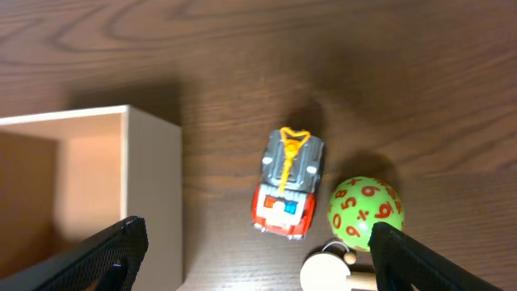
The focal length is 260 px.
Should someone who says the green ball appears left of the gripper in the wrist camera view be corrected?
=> Yes.
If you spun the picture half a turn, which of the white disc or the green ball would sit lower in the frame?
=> The green ball.
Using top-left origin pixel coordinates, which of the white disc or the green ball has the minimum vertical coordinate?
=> The green ball.
